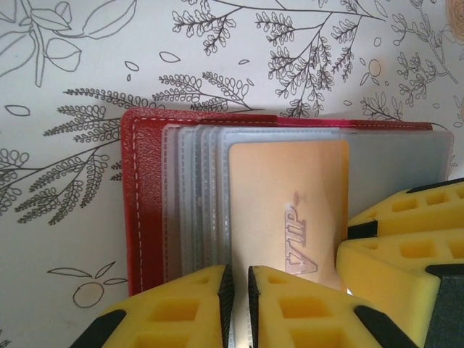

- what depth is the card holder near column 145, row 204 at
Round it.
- 3 inches
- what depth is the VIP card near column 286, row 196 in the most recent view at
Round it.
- 4 inches
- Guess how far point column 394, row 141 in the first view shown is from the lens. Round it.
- 5 inches
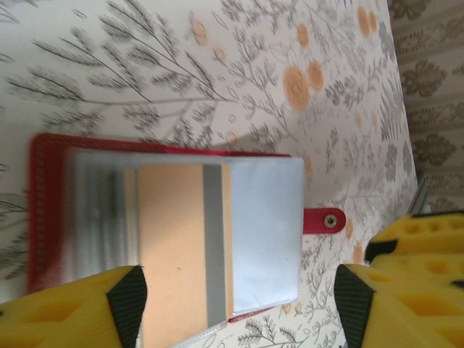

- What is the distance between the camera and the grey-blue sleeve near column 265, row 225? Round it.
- 7 inches
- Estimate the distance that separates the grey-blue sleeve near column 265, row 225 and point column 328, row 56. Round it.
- 8 inches
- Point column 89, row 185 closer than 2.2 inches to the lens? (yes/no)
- No
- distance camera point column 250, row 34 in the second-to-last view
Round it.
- 4 inches
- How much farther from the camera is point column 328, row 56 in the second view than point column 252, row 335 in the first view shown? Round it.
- 8 inches
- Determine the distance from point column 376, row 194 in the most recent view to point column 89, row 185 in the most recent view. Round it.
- 14 inches
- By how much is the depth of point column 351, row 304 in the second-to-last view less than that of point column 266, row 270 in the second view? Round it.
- 4 inches
